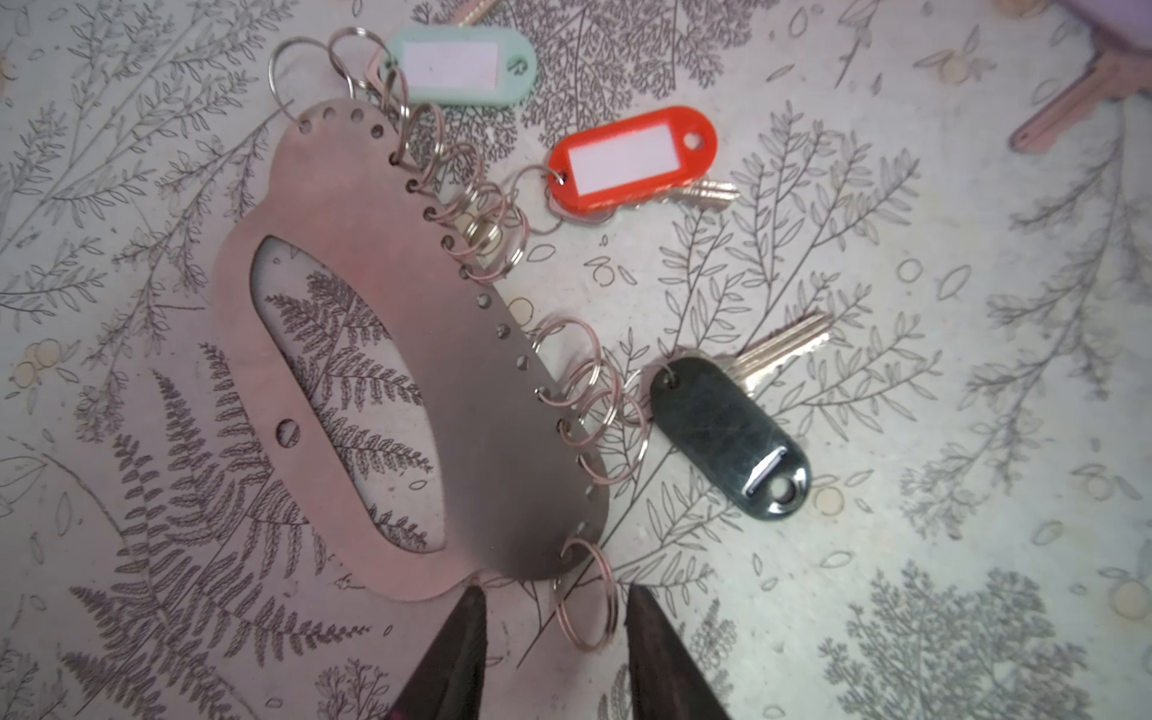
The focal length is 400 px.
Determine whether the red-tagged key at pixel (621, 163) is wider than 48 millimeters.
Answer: nope
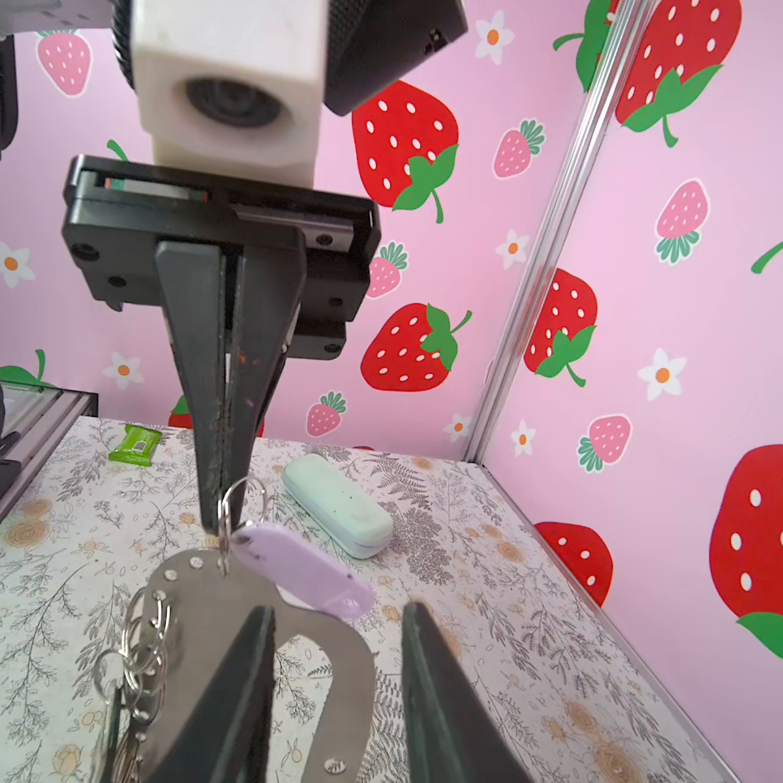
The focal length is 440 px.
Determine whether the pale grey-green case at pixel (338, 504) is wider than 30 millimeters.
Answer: yep
